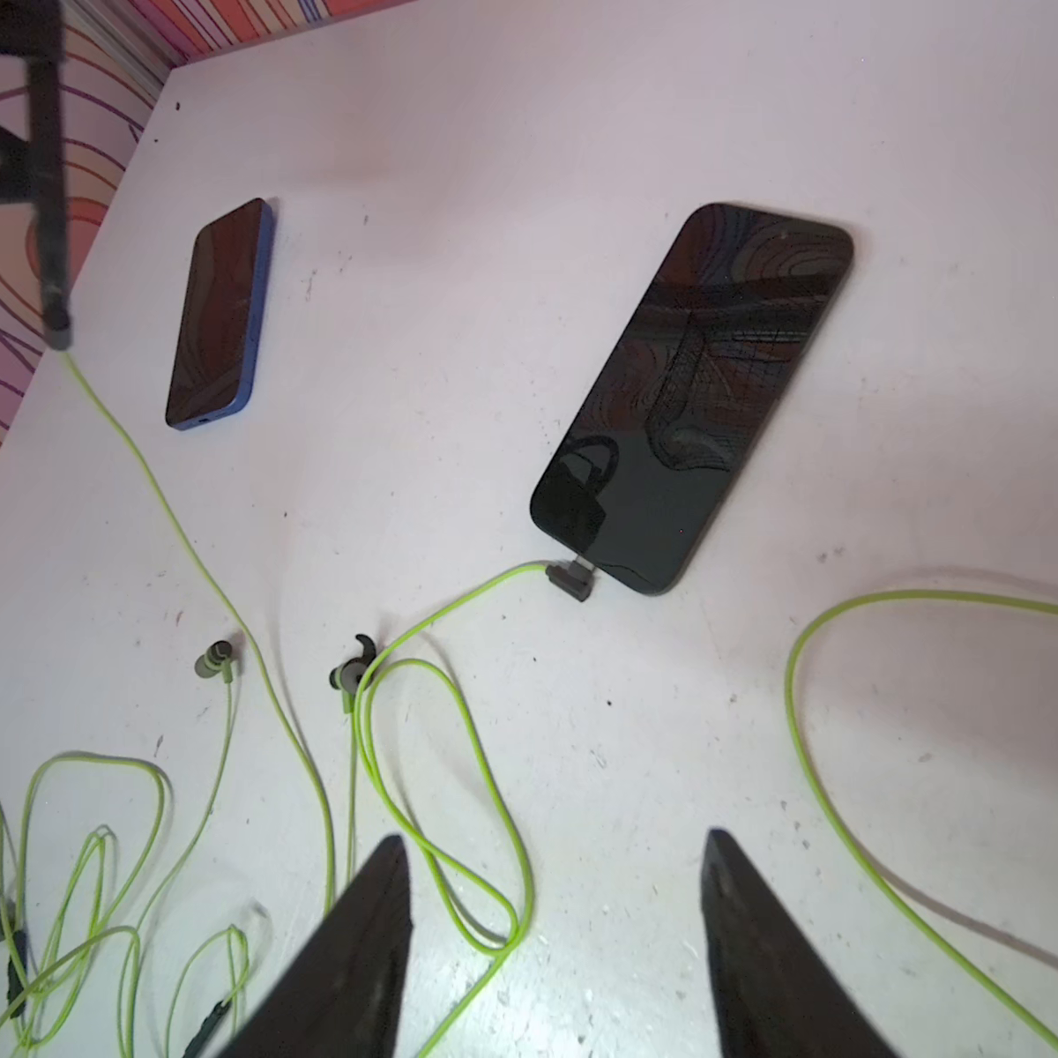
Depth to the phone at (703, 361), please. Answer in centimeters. 24 centimeters
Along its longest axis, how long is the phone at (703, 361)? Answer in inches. 6 inches
